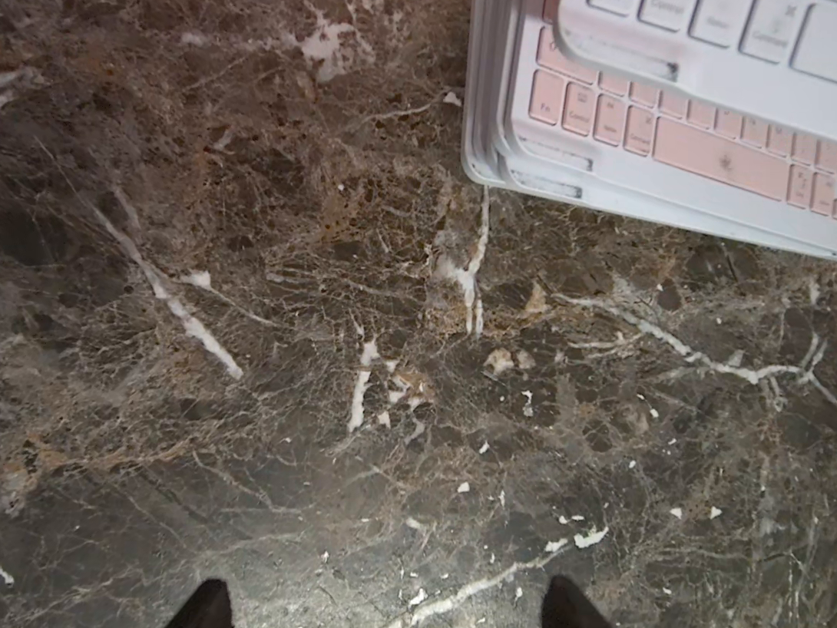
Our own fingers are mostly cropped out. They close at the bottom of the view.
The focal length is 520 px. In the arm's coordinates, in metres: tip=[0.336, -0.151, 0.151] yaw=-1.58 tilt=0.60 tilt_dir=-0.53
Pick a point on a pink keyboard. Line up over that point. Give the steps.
Pink keyboard: at (718, 160)
Where the gripper would land: (282, 452)
Offset right in the picture: about 0.193 m
Offset up in the picture: about 0.124 m
Picture right, in the arm's axes = (cos(yaw), sin(yaw)) = (cos(-1.58), sin(-1.58)) = (-0.009, -1.000)
Picture up, in the arm's axes = (-sin(yaw), cos(yaw)) = (1.000, -0.009)
Move = offset right * picture right + offset up * picture up = 0.193 * (-0.009, -1.000) + 0.124 * (1.000, -0.009) = (0.122, -0.194) m
Goal = tip + move = (0.336, -0.151) + (0.122, -0.194) = (0.458, -0.345) m
Length of the move = sqrt(0.122^2 + (-0.194)^2) = 0.229 m
Lined up already (within 0.02 m)? 0.229 >= 0.02, so no
